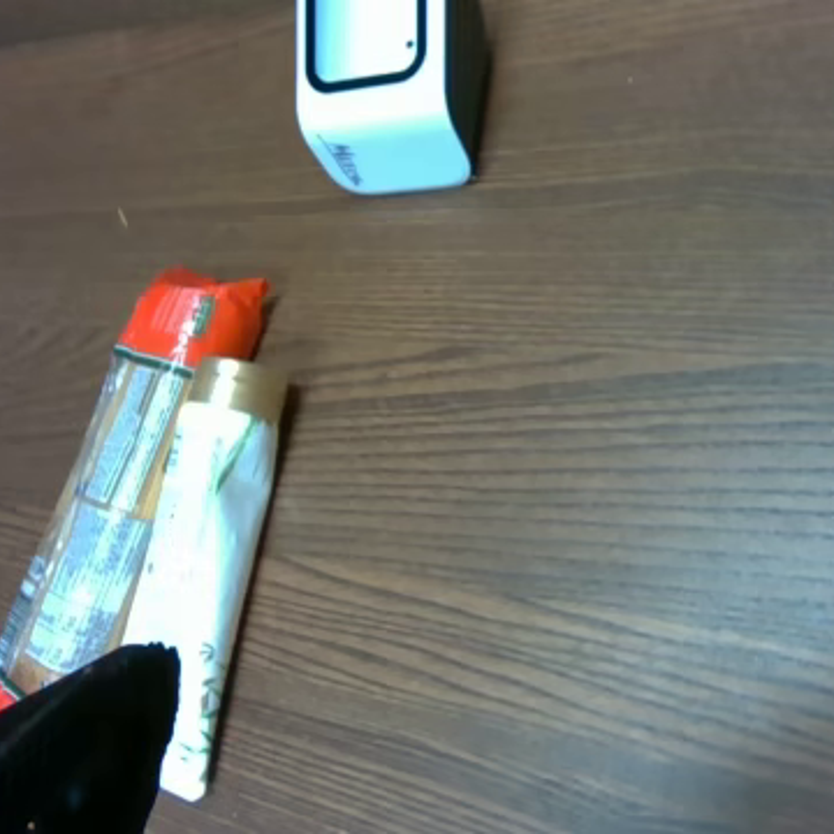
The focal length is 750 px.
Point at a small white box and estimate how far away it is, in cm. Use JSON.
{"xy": [392, 54], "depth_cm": 38.2}
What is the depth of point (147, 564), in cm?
38.1
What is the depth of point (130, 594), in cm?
38.2
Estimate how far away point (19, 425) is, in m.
0.491
